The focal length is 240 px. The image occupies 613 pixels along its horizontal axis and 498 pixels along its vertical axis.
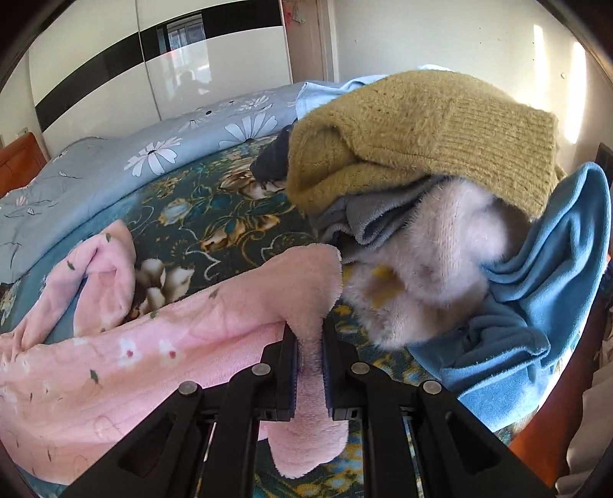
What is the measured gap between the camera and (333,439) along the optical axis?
0.10 metres

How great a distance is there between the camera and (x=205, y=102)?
4.210 feet

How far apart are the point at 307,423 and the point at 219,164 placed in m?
0.49

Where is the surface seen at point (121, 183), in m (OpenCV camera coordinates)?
(-0.458, -0.204, 0.434)

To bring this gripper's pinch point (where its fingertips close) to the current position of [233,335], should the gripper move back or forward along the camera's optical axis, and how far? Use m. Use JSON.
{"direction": "forward", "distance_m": 0.023}

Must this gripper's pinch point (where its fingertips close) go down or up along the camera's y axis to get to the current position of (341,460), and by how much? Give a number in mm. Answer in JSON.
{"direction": "down", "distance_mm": 102}

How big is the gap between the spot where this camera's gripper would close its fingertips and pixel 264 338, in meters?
0.03

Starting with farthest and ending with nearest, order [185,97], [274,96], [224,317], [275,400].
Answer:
[185,97]
[274,96]
[224,317]
[275,400]

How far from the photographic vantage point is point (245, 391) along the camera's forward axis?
0.211ft

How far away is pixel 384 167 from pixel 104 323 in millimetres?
322

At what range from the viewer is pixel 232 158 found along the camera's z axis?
45.8 cm

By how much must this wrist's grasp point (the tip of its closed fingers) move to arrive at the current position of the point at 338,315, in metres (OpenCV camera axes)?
(0.028, 0.007, 0.072)

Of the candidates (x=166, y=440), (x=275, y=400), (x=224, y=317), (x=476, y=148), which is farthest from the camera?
(x=224, y=317)

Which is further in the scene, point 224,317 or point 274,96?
point 274,96

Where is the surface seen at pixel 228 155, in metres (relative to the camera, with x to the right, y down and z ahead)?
(-0.173, -0.246, 0.474)

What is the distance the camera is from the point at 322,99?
0.18 metres

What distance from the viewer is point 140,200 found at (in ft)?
1.35

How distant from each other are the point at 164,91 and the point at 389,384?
6.221 ft

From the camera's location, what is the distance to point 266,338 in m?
0.14

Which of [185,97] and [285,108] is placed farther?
[185,97]

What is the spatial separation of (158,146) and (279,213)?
500 millimetres

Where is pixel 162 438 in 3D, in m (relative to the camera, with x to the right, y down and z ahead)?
(-0.040, 0.049, 0.044)

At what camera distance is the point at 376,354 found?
0.17 meters

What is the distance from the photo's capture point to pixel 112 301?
0.688ft

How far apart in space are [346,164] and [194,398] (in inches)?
6.88

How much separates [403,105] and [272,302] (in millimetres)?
161
